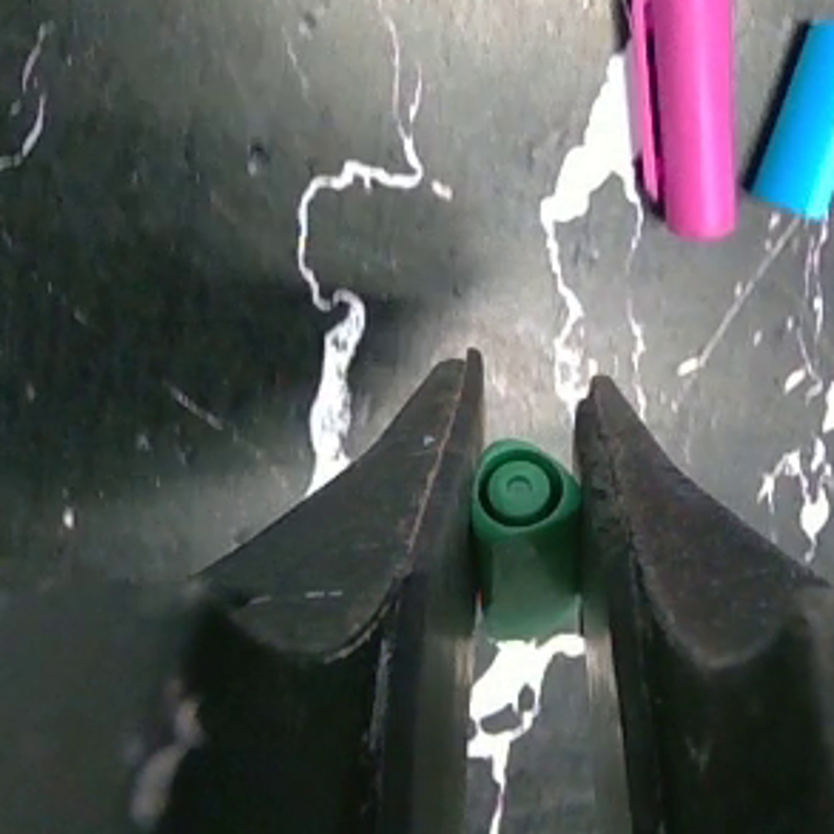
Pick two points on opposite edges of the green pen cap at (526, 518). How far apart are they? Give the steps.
Actual size ≈ 2.2 cm
Edges: (526, 442), (526, 636)
Apparent size = 636 − 442 = 194 px
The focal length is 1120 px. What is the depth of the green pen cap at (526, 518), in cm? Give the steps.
Depth = focal length × actual size / apparent size = 1120 × 2.2 / 194 = 12.7 cm
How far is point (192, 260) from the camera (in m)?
0.159
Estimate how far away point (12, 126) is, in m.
0.146
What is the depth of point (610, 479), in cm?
10.3
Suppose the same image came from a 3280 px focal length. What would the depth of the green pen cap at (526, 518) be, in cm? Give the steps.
Depth = focal length × actual size / apparent size = 3280 × 2.2 / 194 = 37.2 cm
